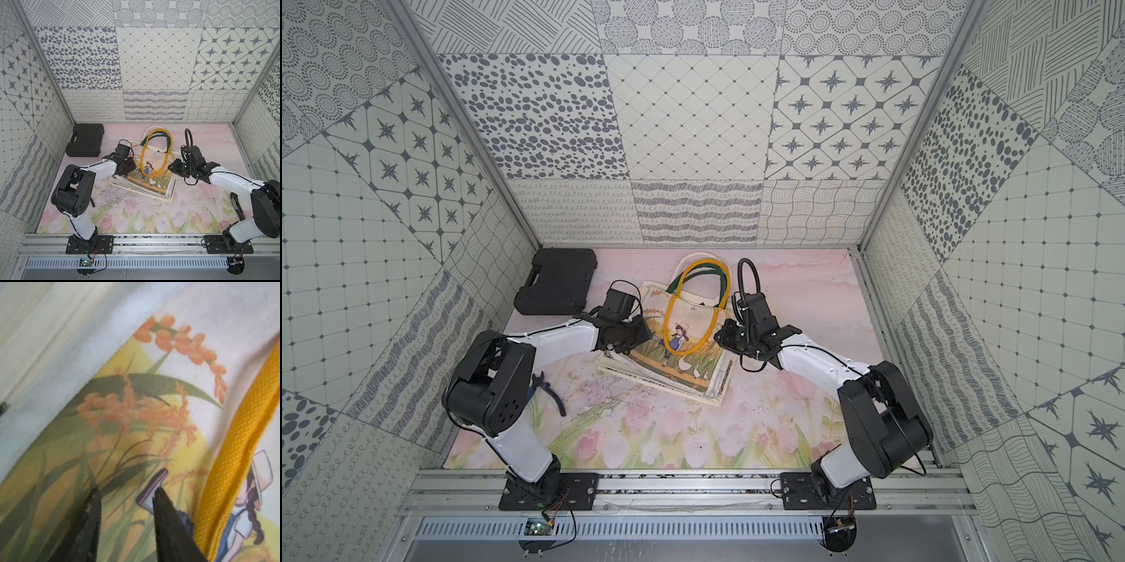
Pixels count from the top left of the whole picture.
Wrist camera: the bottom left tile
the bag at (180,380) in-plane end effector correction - Right 3.0 centimetres, then up 5.0 centimetres.
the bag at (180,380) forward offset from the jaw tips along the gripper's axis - 3.3 centimetres.
